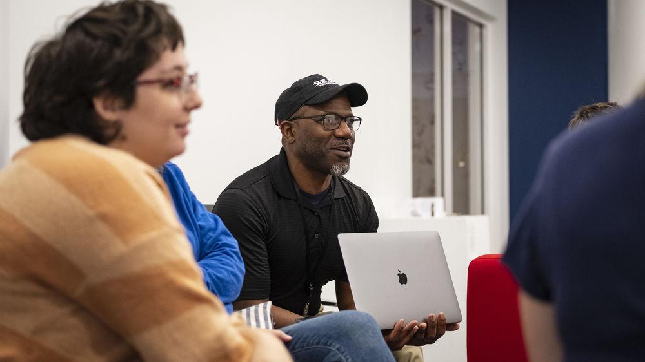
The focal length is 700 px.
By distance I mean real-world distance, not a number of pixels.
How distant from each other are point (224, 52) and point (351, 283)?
1618 millimetres

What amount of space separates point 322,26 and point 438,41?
194 centimetres

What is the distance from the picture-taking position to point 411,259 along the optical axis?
2168mm

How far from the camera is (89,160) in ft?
2.95

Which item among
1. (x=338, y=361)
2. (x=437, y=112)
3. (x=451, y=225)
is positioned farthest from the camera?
(x=437, y=112)

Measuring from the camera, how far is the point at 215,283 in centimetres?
169

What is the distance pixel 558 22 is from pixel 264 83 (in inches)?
153

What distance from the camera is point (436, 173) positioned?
222 inches

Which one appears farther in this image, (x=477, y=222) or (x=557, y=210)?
(x=477, y=222)

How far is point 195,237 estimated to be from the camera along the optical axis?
1785mm

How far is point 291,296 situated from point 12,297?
5.01ft

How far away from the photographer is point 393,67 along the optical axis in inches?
187

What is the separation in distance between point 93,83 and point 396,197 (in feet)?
12.6

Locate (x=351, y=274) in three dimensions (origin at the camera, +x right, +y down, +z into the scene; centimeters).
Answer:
(9, 28, 210)

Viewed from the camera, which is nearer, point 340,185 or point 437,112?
point 340,185

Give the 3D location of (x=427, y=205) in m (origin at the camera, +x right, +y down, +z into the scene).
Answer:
(0.68, 0.16, 4.49)

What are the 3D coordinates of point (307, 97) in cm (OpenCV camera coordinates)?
(-5, -31, 261)

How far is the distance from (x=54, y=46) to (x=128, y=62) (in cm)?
12

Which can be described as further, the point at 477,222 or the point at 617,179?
the point at 477,222

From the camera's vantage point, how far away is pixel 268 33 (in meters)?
3.60

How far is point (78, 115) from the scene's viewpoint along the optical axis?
1.07m

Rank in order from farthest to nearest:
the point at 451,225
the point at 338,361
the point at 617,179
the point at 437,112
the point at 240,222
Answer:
the point at 437,112
the point at 451,225
the point at 240,222
the point at 338,361
the point at 617,179

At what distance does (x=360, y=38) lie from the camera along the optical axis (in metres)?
4.38
